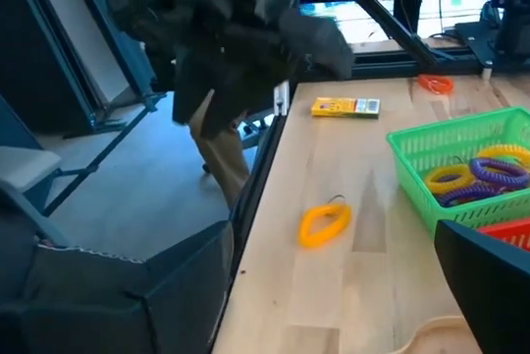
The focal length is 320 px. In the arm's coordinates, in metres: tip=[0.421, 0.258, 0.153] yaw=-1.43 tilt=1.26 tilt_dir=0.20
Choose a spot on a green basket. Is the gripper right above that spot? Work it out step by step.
Green basket: pixel (429, 146)
Where the gripper would land: below the picture
Offset right in the picture ≈ 0.094 m
Offset up in the picture ≈ 0.209 m
Picture right, in the arm's axes = (cos(yaw), sin(yaw)) = (cos(-1.43), sin(-1.43)) = (0.140, -0.990)
Picture up, in the arm's axes = (-sin(yaw), cos(yaw)) = (0.990, 0.140)
Move = offset right × picture right + offset up × picture up = 0.094 × (0.140, -0.990) + 0.209 × (0.990, 0.140) = (0.220, -0.064) m
Target = tip + move = (0.421, 0.258) + (0.220, -0.064) = (0.641, 0.194) m
Distance to move = √(0.220² + (-0.064)²) = 0.229 m
Lined up (within 0.02 m)? 0.229 ≥ 0.02, so no
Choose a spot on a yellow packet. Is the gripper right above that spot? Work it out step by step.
Yellow packet: pixel (329, 107)
Where the gripper would land: below the picture
Offset right in the picture ≈ -0.007 m
Offset up in the picture ≈ 0.347 m
Picture right, in the arm's axes = (cos(yaw), sin(yaw)) = (cos(-1.43), sin(-1.43)) = (0.140, -0.990)
Picture up, in the arm's axes = (-sin(yaw), cos(yaw)) = (0.990, 0.140)
Move = offset right × picture right + offset up × picture up = -0.007 × (0.140, -0.990) + 0.347 × (0.990, 0.140) = (0.343, 0.056) m
Target = tip + move = (0.421, 0.258) + (0.343, 0.056) = (0.764, 0.314) m
Distance to move = √(0.343² + 0.056²) = 0.348 m
Lined up (within 0.02 m)? 0.348 ≥ 0.02, so no
